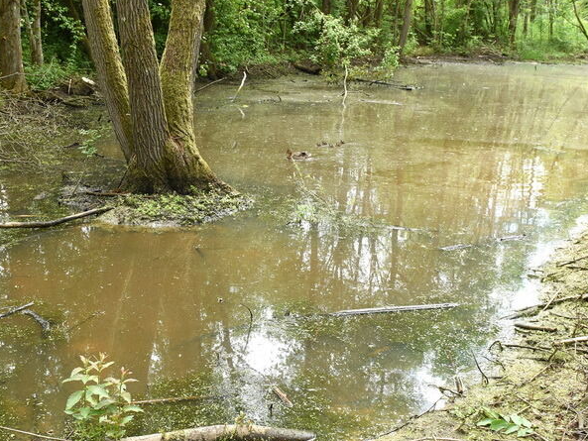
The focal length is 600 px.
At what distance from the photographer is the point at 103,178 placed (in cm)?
842

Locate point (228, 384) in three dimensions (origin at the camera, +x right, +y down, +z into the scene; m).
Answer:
(-0.45, 1.11, 4.10)

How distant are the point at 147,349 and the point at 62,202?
3728 mm

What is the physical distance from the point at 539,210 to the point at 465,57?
79.6ft

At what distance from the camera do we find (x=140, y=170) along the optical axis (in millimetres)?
7517

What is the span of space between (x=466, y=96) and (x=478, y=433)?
15.9 m

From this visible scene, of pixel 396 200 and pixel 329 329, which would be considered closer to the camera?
pixel 329 329

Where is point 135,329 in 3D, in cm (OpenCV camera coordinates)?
(-127, 87, 471)

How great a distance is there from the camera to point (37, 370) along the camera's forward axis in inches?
160

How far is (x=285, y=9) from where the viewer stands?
75.1ft

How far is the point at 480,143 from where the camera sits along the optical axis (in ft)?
39.2

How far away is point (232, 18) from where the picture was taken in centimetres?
1683

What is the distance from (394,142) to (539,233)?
4.87m

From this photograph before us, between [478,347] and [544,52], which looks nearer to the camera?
[478,347]

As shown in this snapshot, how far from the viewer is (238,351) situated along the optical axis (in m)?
4.51

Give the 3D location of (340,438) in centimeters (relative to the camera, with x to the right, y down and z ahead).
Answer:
(26, 128, 363)

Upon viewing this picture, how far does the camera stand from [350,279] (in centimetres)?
580

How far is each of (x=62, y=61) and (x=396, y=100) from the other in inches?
367

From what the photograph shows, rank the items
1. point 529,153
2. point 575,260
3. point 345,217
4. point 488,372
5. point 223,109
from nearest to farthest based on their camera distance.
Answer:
point 488,372
point 575,260
point 345,217
point 529,153
point 223,109

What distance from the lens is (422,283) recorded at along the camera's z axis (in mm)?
5790

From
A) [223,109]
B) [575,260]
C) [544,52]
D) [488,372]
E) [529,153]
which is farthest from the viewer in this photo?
[544,52]

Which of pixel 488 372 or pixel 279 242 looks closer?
pixel 488 372

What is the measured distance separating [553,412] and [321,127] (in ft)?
32.5
